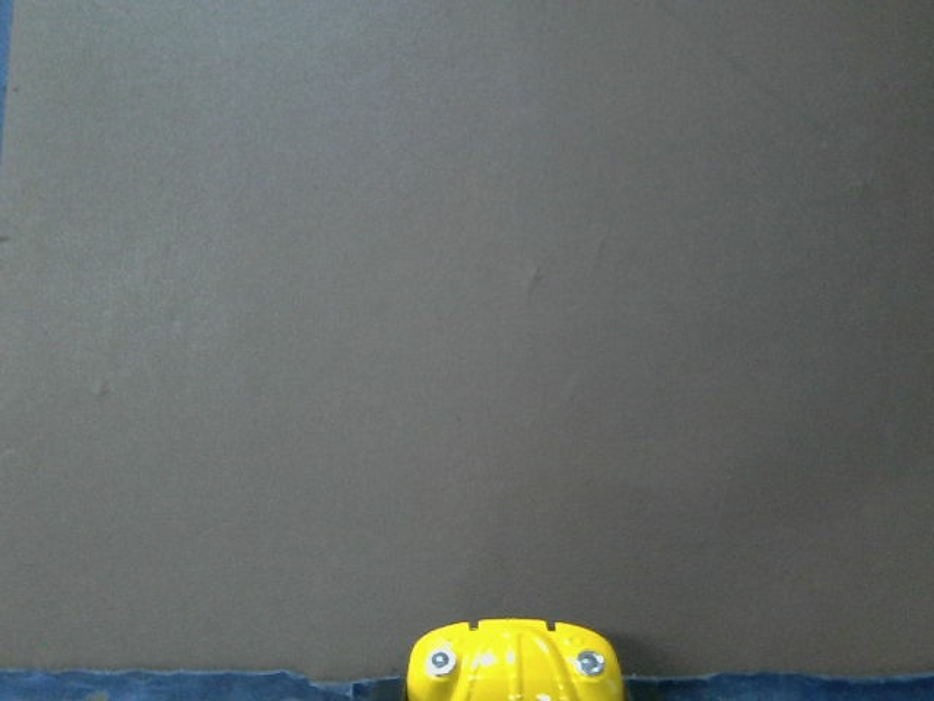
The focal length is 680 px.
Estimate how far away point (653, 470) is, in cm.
17.5
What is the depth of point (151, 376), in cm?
19.1
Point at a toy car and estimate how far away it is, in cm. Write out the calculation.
Pixel: (512, 666)
Opposite edges: (407, 659), (618, 659)
Apparent size = 618 − 407 = 211 px
Real size ≈ 4.6 cm
Distance from the camera = focal length × real size ÷ apparent size = 680 × 4.6 ÷ 211 = 14.8 cm
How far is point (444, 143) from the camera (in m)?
0.193
